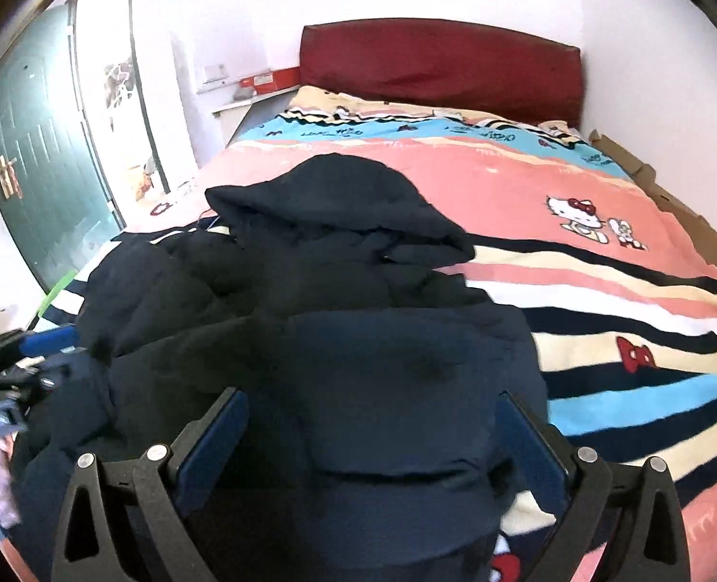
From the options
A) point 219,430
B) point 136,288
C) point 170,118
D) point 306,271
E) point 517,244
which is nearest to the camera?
point 219,430

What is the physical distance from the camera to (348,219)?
0.349m

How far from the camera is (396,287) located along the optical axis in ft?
0.932

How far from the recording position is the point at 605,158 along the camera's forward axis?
70.6 cm

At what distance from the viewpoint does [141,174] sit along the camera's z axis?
6.440 feet

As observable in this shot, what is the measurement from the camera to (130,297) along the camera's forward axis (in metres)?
0.225

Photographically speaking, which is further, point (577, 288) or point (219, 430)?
point (577, 288)

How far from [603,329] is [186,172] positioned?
1.566m

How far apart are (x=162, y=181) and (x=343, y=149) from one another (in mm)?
1062

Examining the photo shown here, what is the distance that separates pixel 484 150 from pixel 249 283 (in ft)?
2.594

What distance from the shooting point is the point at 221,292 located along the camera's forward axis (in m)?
0.306

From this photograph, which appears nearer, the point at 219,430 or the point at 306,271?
the point at 219,430

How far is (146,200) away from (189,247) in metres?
2.449

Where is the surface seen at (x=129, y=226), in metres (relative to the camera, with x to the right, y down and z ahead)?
(-0.597, -0.173, 0.579)

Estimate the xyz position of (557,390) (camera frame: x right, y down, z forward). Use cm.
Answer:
(19.1, 9.5, 22.4)

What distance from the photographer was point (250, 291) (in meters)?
0.307

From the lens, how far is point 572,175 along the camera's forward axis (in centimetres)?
64.1
